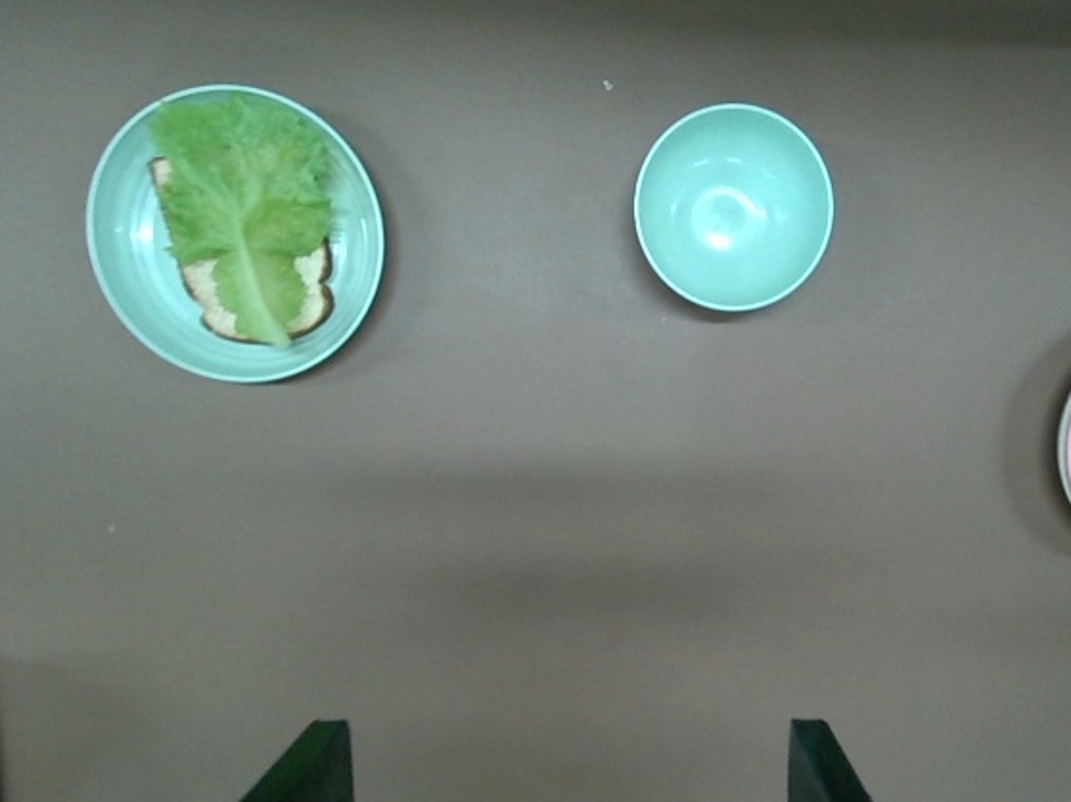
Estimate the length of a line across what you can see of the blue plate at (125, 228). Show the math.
Real size ≈ 20.1 cm
Edge pixels: (87, 233), (384, 233)
Size in pixels = 384 - 87 = 297 px
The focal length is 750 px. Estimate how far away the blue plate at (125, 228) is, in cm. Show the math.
Depth = focal length × real size / size in pixels = 750 × 20.1 / 297 = 50.8 cm
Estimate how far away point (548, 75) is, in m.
0.529
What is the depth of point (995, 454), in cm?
58.4
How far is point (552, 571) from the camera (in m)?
0.579
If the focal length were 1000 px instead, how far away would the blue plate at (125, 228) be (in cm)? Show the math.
Depth = focal length × real size / size in pixels = 1000 × 20.1 / 297 = 67.7 cm
